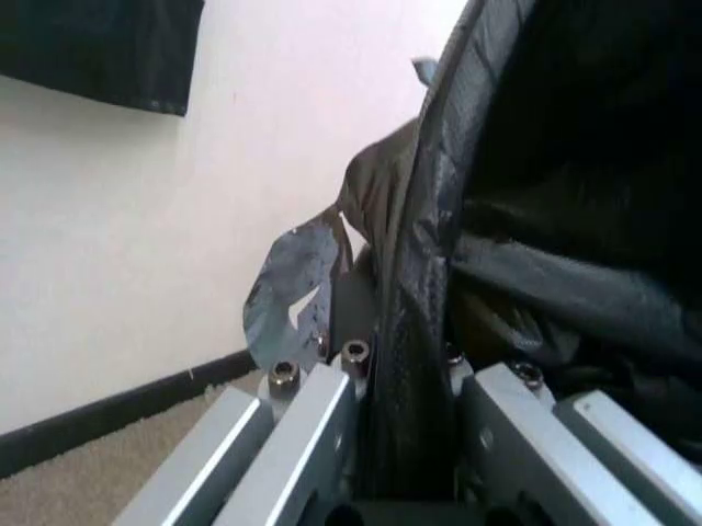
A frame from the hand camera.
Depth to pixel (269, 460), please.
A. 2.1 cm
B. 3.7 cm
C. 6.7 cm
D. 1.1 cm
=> C. 6.7 cm
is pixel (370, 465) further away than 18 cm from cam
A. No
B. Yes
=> A. No
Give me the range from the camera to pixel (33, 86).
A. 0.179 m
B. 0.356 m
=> B. 0.356 m
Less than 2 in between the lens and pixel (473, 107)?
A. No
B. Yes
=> A. No
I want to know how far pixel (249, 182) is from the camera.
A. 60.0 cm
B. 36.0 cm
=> A. 60.0 cm
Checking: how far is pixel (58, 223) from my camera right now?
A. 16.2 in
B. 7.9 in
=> A. 16.2 in
